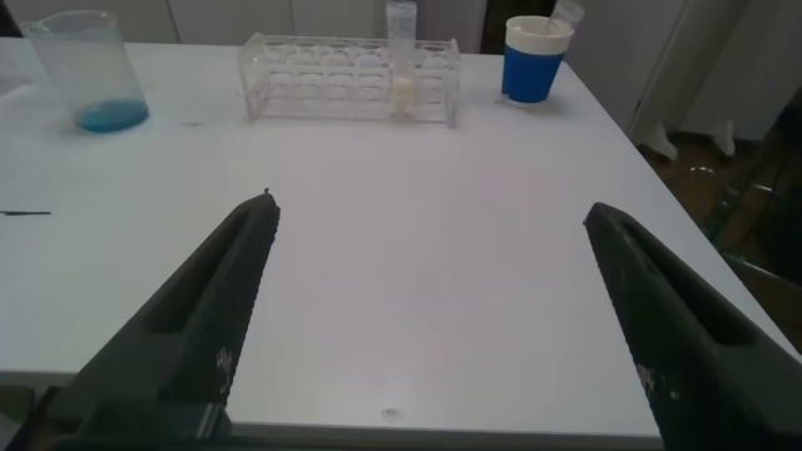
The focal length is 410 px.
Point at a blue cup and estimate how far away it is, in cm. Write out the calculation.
Pixel: (539, 38)
Edges: (505, 59), (559, 63)
Size in pixels = sqrt((559 - 505)^2 + (63 - 59)^2) = 54 px
True size ≈ 6.1 cm
Distance from the camera = focal length * true size / size in pixels = 410 * 6.1 / 54 = 46.3 cm
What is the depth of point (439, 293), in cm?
28.5
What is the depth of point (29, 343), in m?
0.247
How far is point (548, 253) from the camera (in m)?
0.317
